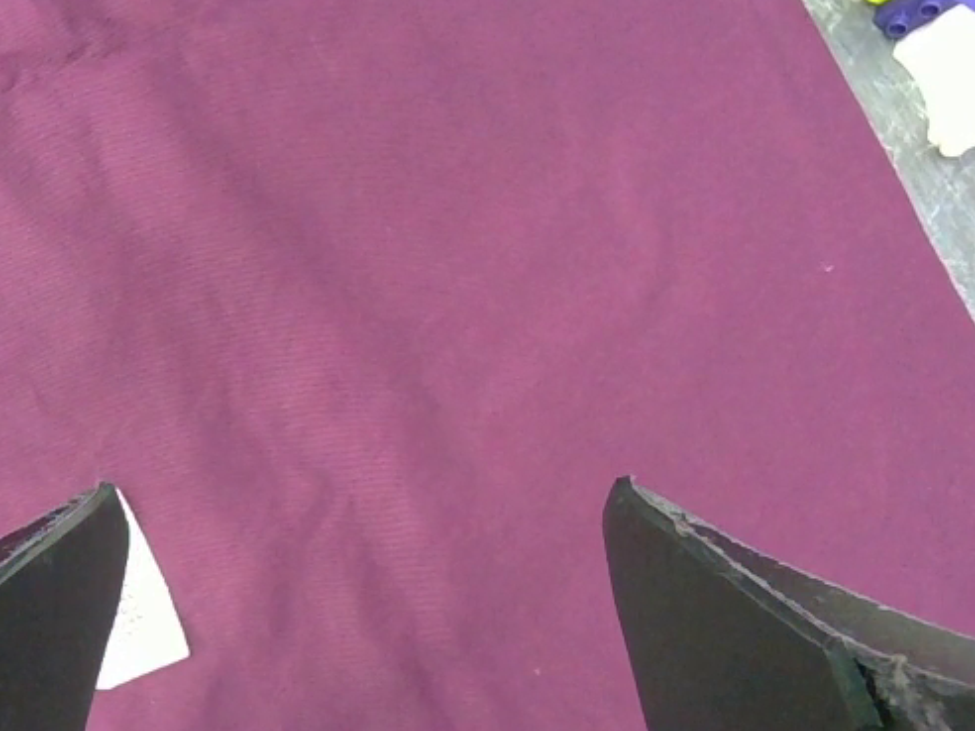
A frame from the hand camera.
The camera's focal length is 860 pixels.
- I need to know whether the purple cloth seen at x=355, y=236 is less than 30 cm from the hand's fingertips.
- yes
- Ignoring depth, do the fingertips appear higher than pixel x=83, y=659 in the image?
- yes
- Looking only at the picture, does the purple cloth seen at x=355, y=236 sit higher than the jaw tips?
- yes
